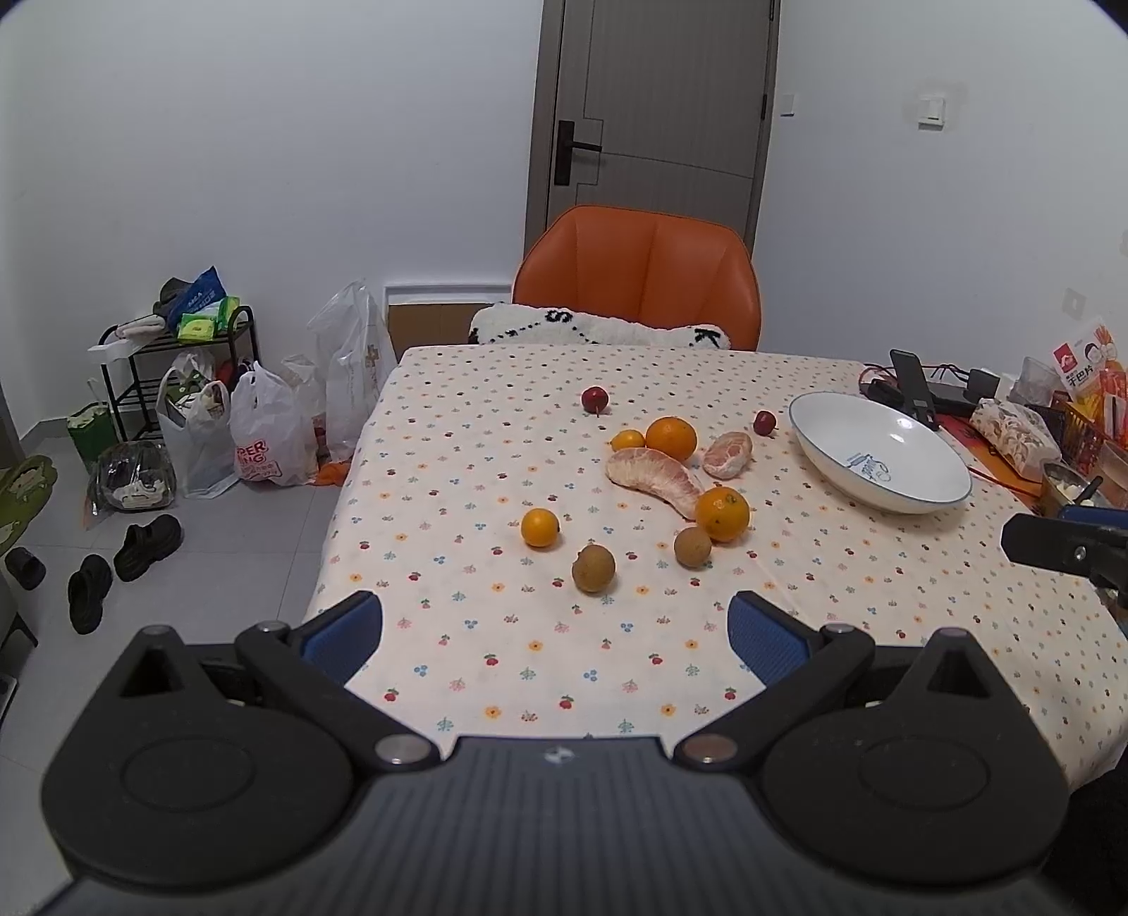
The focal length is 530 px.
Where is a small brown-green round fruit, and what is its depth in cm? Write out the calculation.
Location: (593, 571)
Opposite edges: (582, 590), (605, 548)
Size in the image = √((605 − 582)² + (590 − 548)²) = 48 px
Actual size ≈ 2.9 cm
Depth = focal length × actual size ÷ size in the image = 530 × 2.9 ÷ 48 = 32.0 cm
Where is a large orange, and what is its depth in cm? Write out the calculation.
Location: (667, 434)
Opposite edges: (649, 426), (696, 446)
Size in the image = √((696 − 649)² + (446 − 426)²) = 51 px
Actual size ≈ 4.4 cm
Depth = focal length × actual size ÷ size in the image = 530 × 4.4 ÷ 51 = 45.7 cm
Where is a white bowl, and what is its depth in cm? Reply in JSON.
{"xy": [875, 453], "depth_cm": 49.0}
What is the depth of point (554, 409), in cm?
51.8
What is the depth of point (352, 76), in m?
1.278
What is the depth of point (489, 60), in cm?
134.3
